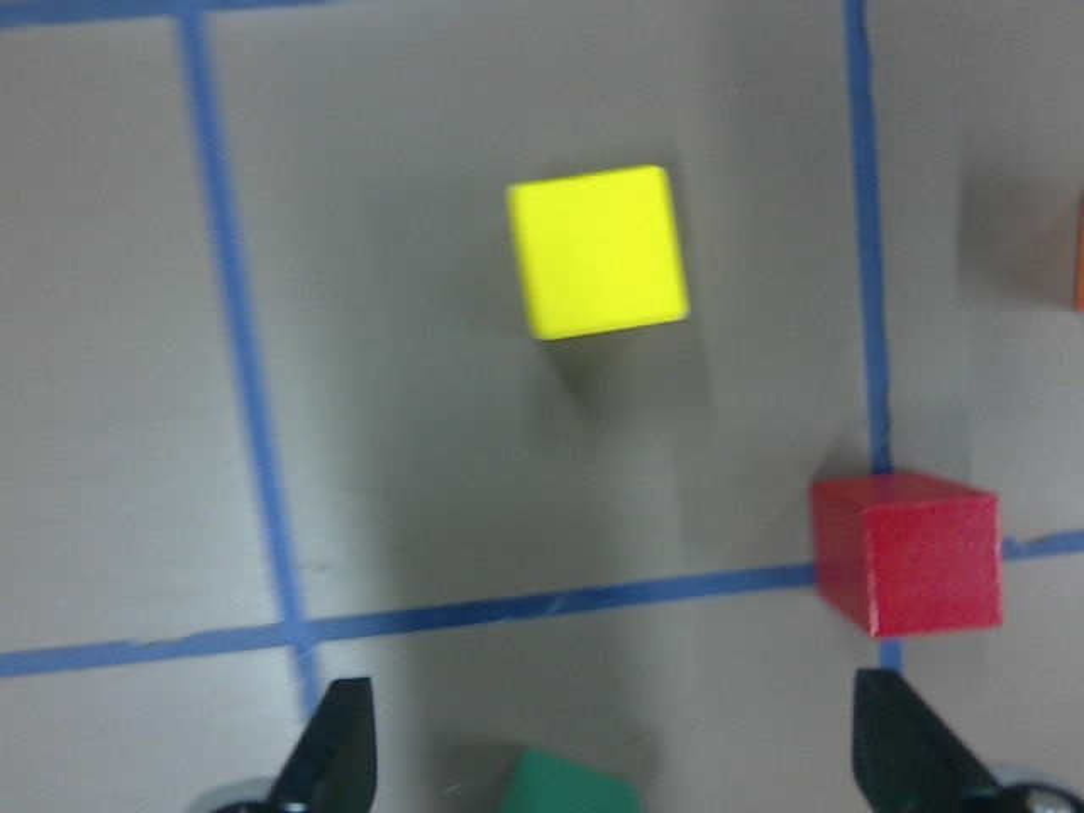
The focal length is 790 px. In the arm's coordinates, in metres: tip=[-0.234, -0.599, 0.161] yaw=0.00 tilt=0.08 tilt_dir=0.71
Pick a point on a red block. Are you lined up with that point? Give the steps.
Red block: at (908, 542)
Spot straight below the gripper: (556, 531)
Offset right in the picture ≈ 0.119 m
Offset up in the picture ≈ 0.003 m
Picture right, in the arm's axes = (cos(yaw), sin(yaw)) = (cos(0.00), sin(0.00)) = (1.000, 0.000)
Picture up, in the arm's axes = (-sin(yaw), cos(yaw)) = (0.000, 1.000)
Move = offset right × picture right + offset up × picture up = 0.119 × (1.000, 0.000) + 0.003 × (0.000, 1.000) = (0.119, 0.003) m
Target = tip + move = (-0.234, -0.599) + (0.119, 0.003) = (-0.115, -0.596) m
Distance to move = √(0.119² + 0.003²) = 0.119 m
Lined up (within 0.02 m)? 0.119 ≥ 0.02, so no
